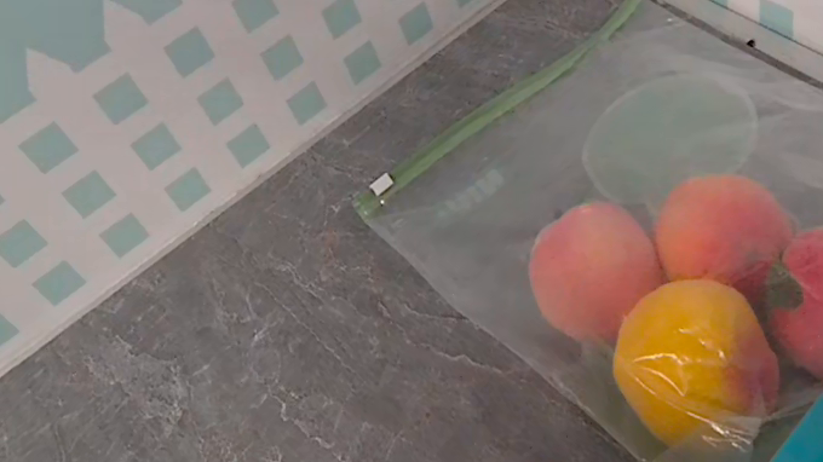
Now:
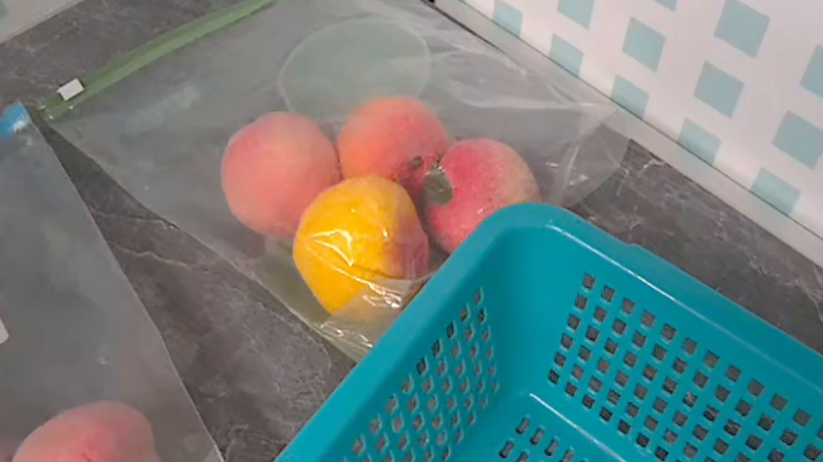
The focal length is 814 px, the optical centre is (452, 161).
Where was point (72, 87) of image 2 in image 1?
[382, 181]
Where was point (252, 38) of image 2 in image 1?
[553, 111]
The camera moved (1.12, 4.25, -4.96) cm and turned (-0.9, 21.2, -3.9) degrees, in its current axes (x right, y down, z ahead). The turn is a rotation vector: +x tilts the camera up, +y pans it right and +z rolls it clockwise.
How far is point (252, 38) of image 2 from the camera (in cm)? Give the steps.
In image 1: (553, 111)
Lens distortion: small, but non-square pixels can throw off triangulation
Depth ≈ 62.3 cm
